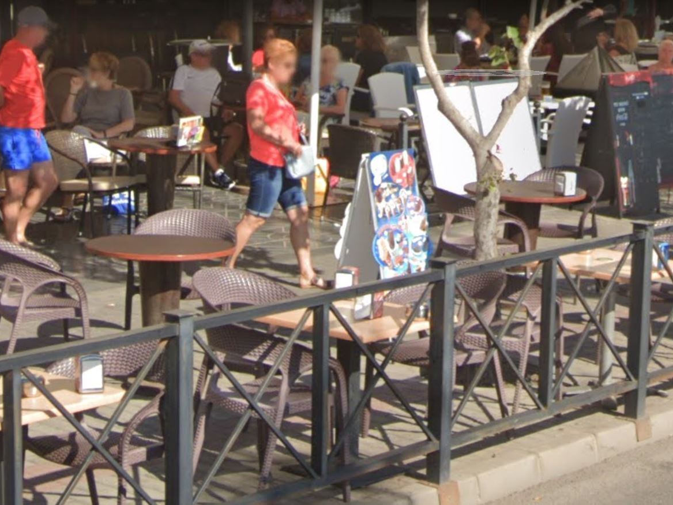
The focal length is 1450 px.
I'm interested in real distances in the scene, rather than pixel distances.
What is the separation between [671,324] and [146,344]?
16.3 feet

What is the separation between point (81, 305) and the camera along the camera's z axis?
7.76m

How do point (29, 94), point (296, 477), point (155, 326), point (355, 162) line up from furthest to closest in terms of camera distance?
point (355, 162)
point (29, 94)
point (296, 477)
point (155, 326)

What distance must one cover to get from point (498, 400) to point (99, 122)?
6.74m

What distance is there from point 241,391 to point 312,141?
7859 millimetres

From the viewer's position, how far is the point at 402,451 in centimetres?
613

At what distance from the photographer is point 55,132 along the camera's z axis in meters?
11.7

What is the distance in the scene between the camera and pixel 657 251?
7.49 m

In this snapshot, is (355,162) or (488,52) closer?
(355,162)

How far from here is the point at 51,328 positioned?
360 inches

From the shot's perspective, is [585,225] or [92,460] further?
[585,225]

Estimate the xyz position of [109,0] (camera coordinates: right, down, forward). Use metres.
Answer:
(-2.98, -3.30, 19.05)

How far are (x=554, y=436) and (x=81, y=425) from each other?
3024mm

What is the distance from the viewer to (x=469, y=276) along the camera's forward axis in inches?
272

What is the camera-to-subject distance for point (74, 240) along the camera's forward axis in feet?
38.8

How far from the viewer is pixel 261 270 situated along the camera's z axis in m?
10.9

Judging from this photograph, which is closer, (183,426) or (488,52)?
(183,426)

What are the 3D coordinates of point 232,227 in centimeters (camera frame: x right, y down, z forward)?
(-62, -15, 863)

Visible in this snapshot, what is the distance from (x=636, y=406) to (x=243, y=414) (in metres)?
2.46

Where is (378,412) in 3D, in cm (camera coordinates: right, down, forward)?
(22, 83, 752)

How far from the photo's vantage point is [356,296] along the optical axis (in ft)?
18.9

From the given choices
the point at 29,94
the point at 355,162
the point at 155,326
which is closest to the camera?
the point at 155,326

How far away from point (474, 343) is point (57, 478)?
214 cm
